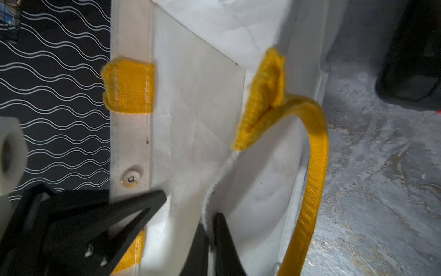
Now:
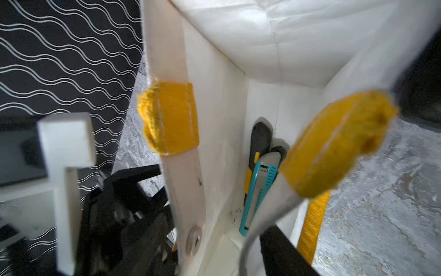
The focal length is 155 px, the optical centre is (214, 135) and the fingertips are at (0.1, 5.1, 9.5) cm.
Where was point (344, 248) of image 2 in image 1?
[340, 232]
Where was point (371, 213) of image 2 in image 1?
[362, 195]
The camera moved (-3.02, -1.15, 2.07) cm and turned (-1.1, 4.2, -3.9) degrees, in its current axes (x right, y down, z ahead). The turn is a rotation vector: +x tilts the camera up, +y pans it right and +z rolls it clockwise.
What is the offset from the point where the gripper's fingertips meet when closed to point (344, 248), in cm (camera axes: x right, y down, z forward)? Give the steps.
In image 1: (340, 232)
Lens distortion: small
With the camera's turn undone = (340, 232) rotated by (1.1, -4.2, 3.9) degrees = (315, 230)
Disparity in x = 315 - 344 = -29 px
Pixels from centre = 315 - 214 = 101 px
Depth = (focal length * move right - pixels from centre * move ahead) / disparity = (155 * (-3.02) - 101 * 2.07) / (-29) = (-468.1 - 209.07) / (-29) = -677.17 / (-29) = 23.4 cm
Right of the camera ≈ 19.9 cm
Down from the camera ≈ 16.0 cm
Offset = (right, down, depth) - fingertips = (19.9, 16.0, 23.4) - (0.1, 5.1, 9.5) = (19.8, 10.9, 13.9) cm
Between the fingers? no
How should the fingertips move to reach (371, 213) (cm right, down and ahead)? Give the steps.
In image 1: (362, 195)
Lens distortion: small
With the camera's turn undone = (362, 195) rotated by (1.1, -4.2, 3.9) degrees = (337, 197)
Disparity in x = 337 - 371 = -34 px
Pixels from centre = 337 - 214 = 123 px
Depth = (focal length * move right - pixels from centre * move ahead) / disparity = (155 * (-3.02) - 123 * 2.07) / (-34) = (-468.1 - 254.61) / (-34) = -722.71 / (-34) = 21.3 cm
Right of the camera ≈ 21.7 cm
Down from the camera ≈ 10.0 cm
Offset = (right, down, depth) - fingertips = (21.7, 10.0, 21.3) - (0.1, 5.1, 9.5) = (21.6, 4.9, 11.8) cm
Between the fingers? no
